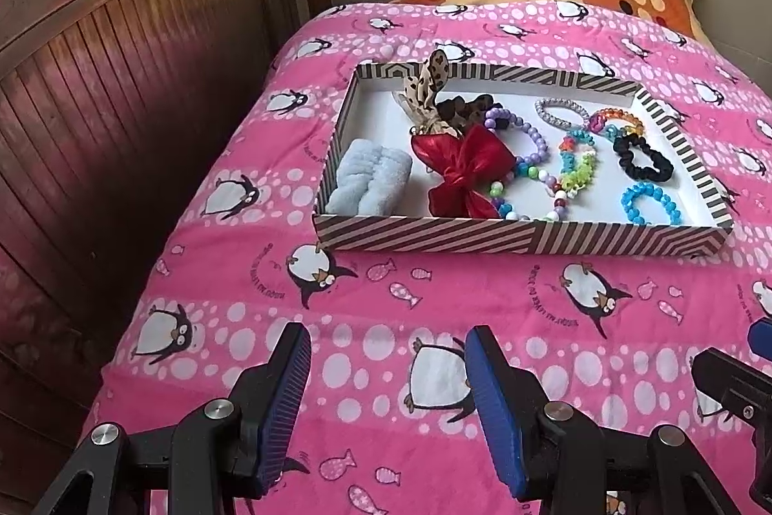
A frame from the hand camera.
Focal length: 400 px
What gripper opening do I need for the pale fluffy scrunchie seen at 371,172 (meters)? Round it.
0.05
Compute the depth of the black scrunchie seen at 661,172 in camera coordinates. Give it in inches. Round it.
12
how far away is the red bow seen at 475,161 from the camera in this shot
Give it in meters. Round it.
0.30
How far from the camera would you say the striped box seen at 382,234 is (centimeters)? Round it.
26
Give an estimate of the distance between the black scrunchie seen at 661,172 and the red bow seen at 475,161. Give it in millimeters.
184
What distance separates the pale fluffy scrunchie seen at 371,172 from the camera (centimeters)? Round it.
27
